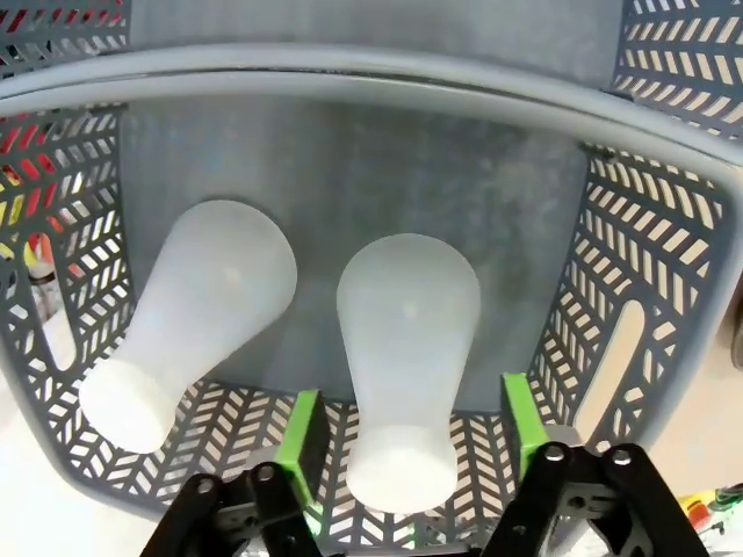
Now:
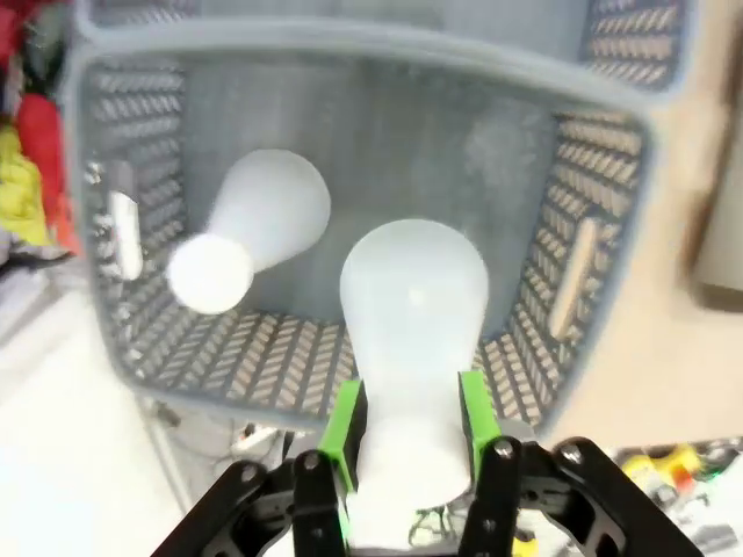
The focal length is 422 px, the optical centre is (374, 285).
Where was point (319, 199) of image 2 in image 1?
[282, 265]
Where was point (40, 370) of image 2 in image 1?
hidden
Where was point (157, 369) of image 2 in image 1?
[106, 466]
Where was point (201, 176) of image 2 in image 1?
[144, 233]
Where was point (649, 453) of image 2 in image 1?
hidden
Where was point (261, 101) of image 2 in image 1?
[206, 139]
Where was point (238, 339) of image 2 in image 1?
[200, 424]
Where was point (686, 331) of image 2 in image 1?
[717, 385]
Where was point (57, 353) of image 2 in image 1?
hidden
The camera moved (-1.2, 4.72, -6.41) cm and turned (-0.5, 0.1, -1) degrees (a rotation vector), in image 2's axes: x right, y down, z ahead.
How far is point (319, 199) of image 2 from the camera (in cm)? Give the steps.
Match in image 1: (282, 265)
Lens distortion: small
Without the rotation = (282, 265) rotated by (0.5, -0.1, 1) degrees = (282, 260)
Shift in y = 260 - 199 = 61 px
Pixels from centre = 260 - 285 = -25 px
Depth = (focal length * move down - pixels from centre * move ahead) / shift = (422 * 4.72 - (-25) * (-6.41)) / 61 = (1991.84 - 160.25) / 61 = 1831.59 / 61 = 30.0 cm
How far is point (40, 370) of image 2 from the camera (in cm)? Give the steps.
Match in image 1: hidden, so can't triangulate
Depth ~ 101.4 cm
